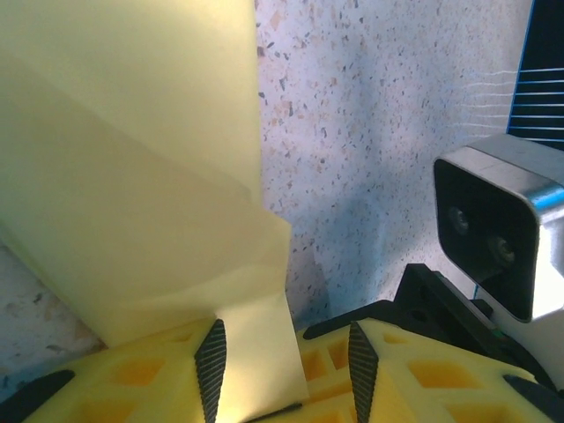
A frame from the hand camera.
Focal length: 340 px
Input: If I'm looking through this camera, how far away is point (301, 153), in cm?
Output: I'd estimate 12.1cm.
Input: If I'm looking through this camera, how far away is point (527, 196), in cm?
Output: I'd estimate 7.8cm.
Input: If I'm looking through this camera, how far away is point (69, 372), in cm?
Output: I'd estimate 6.3cm.
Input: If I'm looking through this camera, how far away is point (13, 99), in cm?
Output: I'd estimate 5.3cm.
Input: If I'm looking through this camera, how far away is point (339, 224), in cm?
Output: I'd estimate 15.2cm.
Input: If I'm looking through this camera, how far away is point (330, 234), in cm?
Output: I'd estimate 14.7cm.
